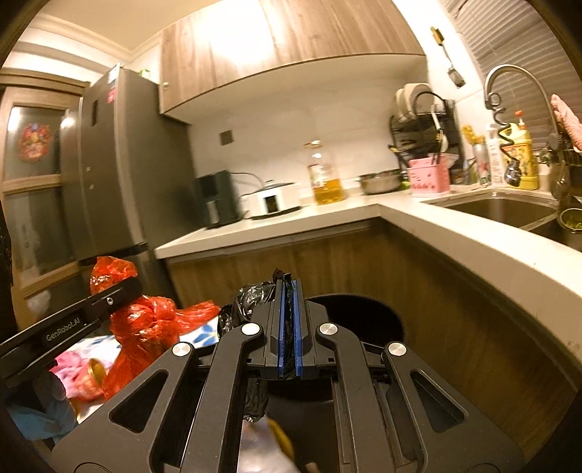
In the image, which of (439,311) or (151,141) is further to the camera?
(151,141)

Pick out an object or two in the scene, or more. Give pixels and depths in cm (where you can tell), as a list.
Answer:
- black bag (251, 302)
- dark bin (364, 317): 33.1 cm

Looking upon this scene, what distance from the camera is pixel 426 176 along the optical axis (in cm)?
62.2

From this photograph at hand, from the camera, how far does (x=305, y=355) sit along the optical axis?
0.070 meters

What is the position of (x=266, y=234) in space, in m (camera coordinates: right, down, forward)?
(-0.079, 0.011, 0.820)

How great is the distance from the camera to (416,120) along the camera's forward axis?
0.869 m

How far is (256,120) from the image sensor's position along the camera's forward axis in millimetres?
1268

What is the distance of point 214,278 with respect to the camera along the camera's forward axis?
902mm

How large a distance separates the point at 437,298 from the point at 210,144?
1.458 meters

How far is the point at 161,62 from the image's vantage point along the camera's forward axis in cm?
90.1

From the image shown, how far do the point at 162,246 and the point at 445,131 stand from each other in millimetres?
1454

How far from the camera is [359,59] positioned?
2.766 ft

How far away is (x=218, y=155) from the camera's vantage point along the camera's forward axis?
1.337m

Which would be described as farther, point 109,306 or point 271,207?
point 271,207

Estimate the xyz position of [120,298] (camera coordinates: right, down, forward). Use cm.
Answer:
(-11.8, 4.7, 11.8)

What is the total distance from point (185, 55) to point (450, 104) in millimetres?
1462

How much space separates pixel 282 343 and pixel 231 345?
0.020m

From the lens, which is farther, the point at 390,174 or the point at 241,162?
the point at 241,162
